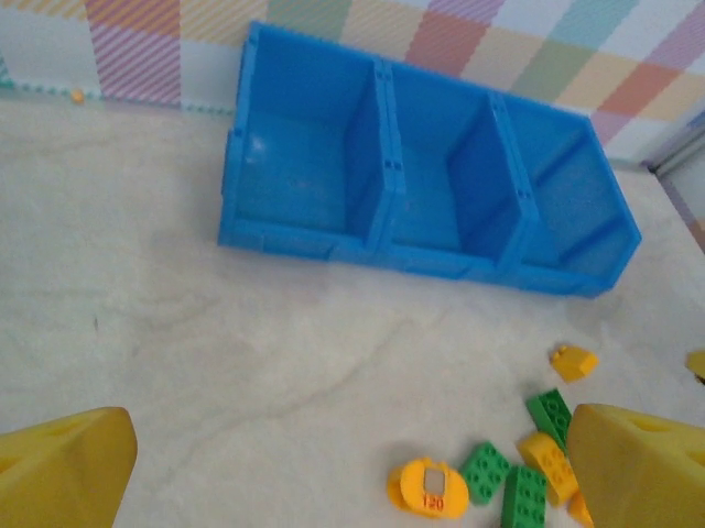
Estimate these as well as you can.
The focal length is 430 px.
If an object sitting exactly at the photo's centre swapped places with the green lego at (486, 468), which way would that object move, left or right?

Right

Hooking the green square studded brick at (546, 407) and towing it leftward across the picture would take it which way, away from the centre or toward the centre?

Toward the centre

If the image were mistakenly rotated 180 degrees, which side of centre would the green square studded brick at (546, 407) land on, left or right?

Left

